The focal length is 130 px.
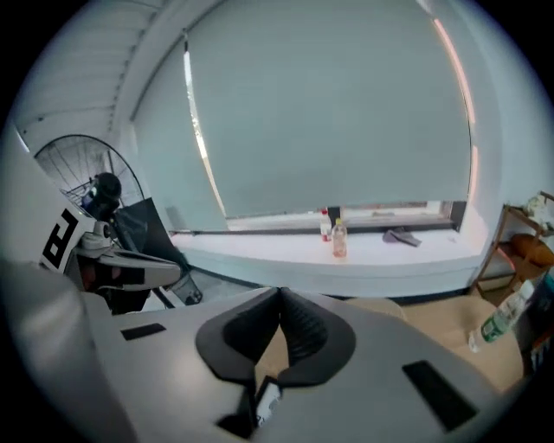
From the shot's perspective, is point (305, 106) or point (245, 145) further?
point (245, 145)

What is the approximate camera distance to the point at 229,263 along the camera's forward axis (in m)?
1.087

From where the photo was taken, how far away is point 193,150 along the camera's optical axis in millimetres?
1011

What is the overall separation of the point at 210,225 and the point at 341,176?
4.397 feet

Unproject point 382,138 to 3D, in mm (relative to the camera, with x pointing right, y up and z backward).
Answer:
(562, 450, -525)

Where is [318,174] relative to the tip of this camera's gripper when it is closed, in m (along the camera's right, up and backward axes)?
(0.256, 0.339, -0.647)

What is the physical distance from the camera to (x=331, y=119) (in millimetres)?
586

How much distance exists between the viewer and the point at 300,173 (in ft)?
2.602

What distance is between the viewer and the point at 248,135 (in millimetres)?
791

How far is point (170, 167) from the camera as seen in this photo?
48.41 inches

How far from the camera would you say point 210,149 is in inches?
37.09

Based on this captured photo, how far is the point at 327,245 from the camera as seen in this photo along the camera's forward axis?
2.803 feet

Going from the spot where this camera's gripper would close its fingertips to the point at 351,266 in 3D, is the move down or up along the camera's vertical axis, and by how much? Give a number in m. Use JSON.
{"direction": "down", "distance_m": 0.197}

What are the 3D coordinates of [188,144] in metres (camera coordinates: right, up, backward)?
(-0.859, 0.730, -1.004)

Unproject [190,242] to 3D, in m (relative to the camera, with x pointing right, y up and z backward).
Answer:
(-1.063, -0.260, -1.397)

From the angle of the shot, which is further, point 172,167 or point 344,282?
point 172,167

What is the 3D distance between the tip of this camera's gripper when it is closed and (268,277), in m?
0.929

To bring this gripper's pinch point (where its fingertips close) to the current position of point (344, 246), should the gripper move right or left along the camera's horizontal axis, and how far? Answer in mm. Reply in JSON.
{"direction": "right", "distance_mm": 386}

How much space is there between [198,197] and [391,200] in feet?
5.399

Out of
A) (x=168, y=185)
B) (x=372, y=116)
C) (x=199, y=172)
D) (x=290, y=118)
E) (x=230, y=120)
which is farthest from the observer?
(x=168, y=185)

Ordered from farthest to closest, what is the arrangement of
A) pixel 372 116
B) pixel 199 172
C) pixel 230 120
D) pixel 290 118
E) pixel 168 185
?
pixel 168 185 > pixel 199 172 > pixel 230 120 > pixel 290 118 > pixel 372 116

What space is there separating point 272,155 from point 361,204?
0.648 metres

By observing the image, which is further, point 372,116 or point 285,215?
point 285,215

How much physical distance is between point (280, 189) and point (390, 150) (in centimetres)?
71.5

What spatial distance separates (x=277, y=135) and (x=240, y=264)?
988mm

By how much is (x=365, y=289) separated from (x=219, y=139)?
4.855ft

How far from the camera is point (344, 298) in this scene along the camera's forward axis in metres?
0.774
